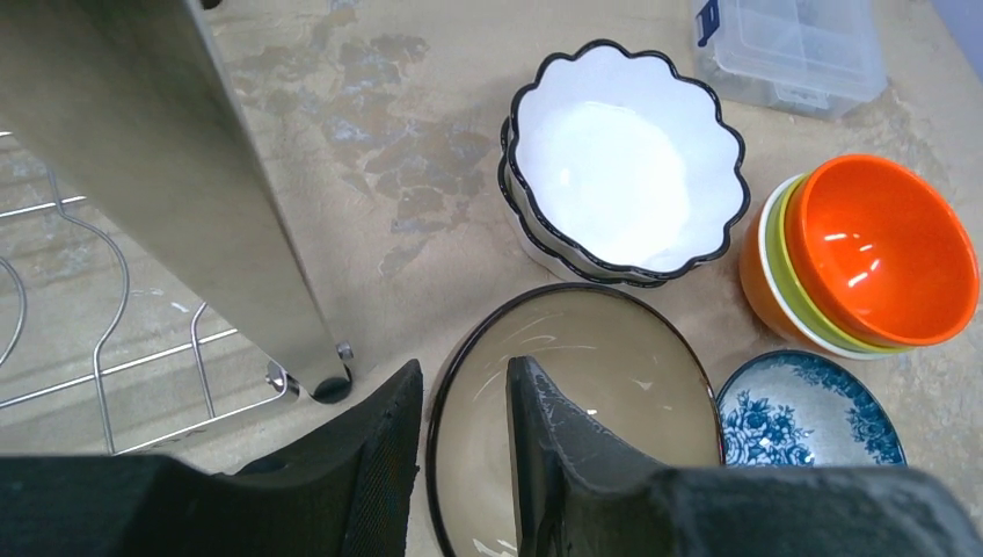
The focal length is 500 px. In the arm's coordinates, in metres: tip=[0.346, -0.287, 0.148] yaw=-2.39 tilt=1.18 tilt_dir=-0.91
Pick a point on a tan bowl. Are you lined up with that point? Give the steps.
Tan bowl: at (609, 348)
Where the gripper would land if lowered vertically: (433, 409)
Gap right in the picture ≈ 0.067 m
Gap up in the picture ≈ 0.019 m
Picture right, in the arm's axes = (cos(yaw), sin(yaw)) = (cos(-2.39), sin(-2.39)) = (-0.731, -0.683)
Picture up, in the arm's axes = (-sin(yaw), cos(yaw)) = (0.683, -0.731)
Move = gap right × picture right + gap up × picture up = 0.067 × (-0.731, -0.683) + 0.019 × (0.683, -0.731) = (-0.036, -0.060) m
Goal = tip + move = (0.346, -0.287) + (-0.036, -0.060) = (0.310, -0.347) m
Length of the move = √((-0.036)² + (-0.060)²) = 0.070 m
Lined up (within 0.02 m)? 0.070 ≥ 0.02, so no
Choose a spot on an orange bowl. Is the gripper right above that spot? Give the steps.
Orange bowl: at (882, 254)
Where the gripper would land if lowered vertically: (433, 409)
Gap right in the picture ≈ 0.268 m
Gap up in the picture ≈ 0.092 m
Picture right, in the arm's axes = (cos(yaw), sin(yaw)) = (cos(-2.39), sin(-2.39)) = (-0.731, -0.683)
Picture up, in the arm's axes = (-sin(yaw), cos(yaw)) = (0.683, -0.731)
Move = gap right × picture right + gap up × picture up = 0.268 × (-0.731, -0.683) + 0.092 × (0.683, -0.731) = (-0.133, -0.250) m
Goal = tip + move = (0.346, -0.287) + (-0.133, -0.250) = (0.213, -0.537) m
Length of the move = √((-0.133)² + (-0.250)²) = 0.283 m
Lined up (within 0.02 m)? 0.283 ≥ 0.02, so no
